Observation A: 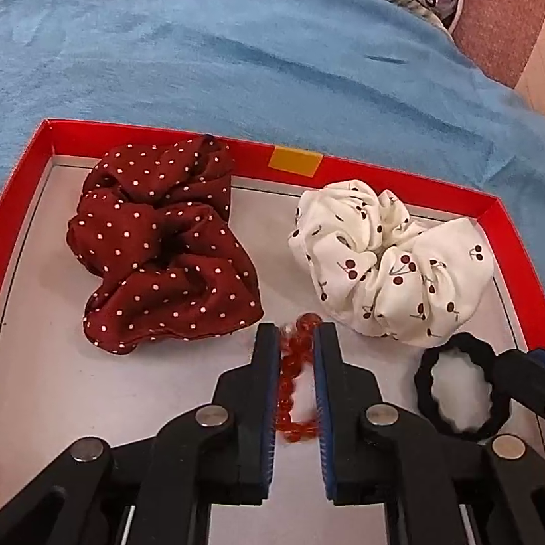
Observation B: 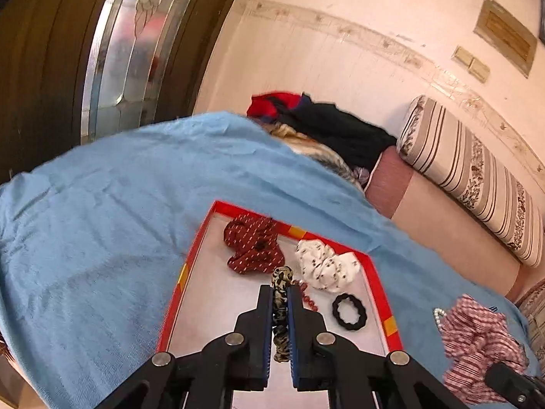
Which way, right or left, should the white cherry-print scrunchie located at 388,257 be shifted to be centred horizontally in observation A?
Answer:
left
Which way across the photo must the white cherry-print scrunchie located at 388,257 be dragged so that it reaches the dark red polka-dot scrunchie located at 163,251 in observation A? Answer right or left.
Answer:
left
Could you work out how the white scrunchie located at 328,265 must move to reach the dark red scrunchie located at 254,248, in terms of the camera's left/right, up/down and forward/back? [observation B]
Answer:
left 8.9cm / up 2.2cm / back 1.4cm
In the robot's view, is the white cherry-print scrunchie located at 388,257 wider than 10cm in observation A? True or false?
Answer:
false
